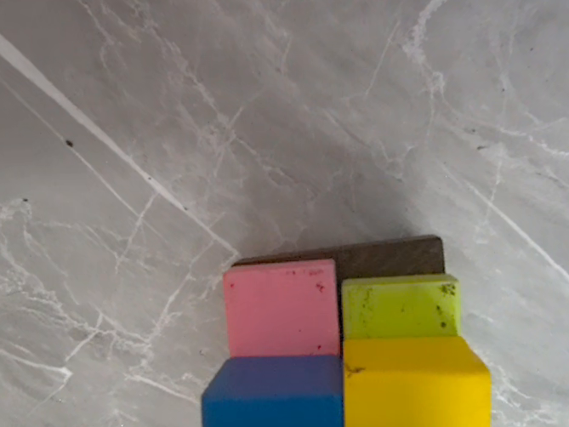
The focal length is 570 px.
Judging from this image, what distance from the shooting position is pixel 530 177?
0.181 m

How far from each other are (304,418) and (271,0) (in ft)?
0.412

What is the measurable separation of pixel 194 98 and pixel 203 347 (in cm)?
7.6

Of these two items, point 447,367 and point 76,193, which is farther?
point 76,193

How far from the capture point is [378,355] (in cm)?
12.5

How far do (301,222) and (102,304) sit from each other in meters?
0.072

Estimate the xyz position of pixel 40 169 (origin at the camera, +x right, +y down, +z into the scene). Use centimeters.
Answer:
(-7.8, -1.2, 19.8)

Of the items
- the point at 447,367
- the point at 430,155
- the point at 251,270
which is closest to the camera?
the point at 447,367

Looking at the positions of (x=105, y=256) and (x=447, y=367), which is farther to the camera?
(x=105, y=256)

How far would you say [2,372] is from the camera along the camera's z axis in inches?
7.90

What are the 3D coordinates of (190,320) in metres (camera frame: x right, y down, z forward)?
(-0.031, 0.034, 0.194)

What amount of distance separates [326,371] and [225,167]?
3.32 inches

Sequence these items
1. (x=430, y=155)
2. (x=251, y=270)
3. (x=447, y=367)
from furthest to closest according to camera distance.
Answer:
(x=430, y=155)
(x=251, y=270)
(x=447, y=367)

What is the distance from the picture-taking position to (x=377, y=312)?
5.55 inches

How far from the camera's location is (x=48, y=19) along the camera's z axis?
0.196 m

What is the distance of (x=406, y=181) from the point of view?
18.5cm

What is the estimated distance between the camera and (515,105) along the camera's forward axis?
7.14 inches

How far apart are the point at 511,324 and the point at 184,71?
13.1cm

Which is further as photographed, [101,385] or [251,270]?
[101,385]

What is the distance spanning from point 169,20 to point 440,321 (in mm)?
122

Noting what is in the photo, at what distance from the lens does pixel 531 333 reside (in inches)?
7.16

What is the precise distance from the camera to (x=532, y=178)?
18.1 centimetres

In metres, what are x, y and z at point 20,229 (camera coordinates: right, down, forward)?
(-0.086, 0.006, 0.199)
